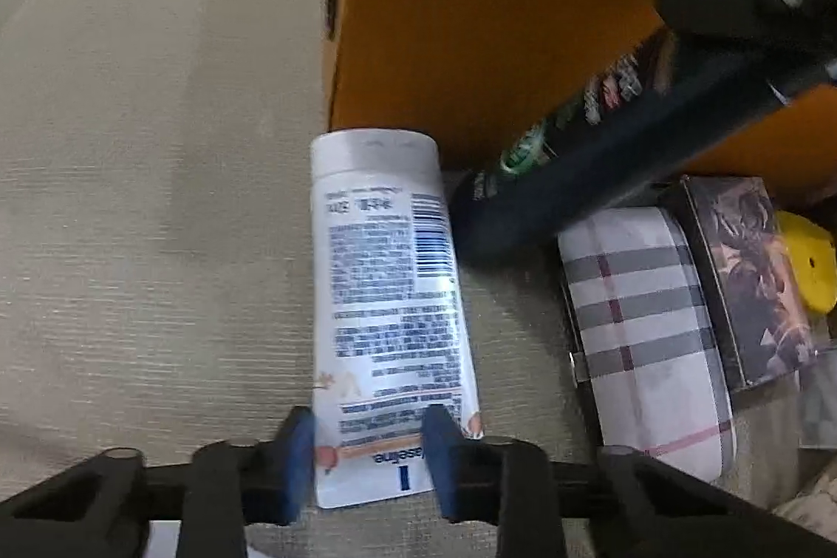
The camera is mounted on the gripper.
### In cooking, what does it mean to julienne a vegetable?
Cut it into thin matchsticks

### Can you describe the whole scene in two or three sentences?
A white tube with printed text lies on a greyish-beige fabric surface, with dark gripper fingers at the bottom of the view. To its right are a black cylindrical object, a plaid case, a small dark box with artwork and something yellow. A large orange-brown panel or box stands behind them.

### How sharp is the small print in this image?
Blurry and hard to read

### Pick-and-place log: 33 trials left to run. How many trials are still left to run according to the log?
There are 33 trials left to run.

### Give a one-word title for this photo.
Clutter

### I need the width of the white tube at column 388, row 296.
Around 1.7 inches

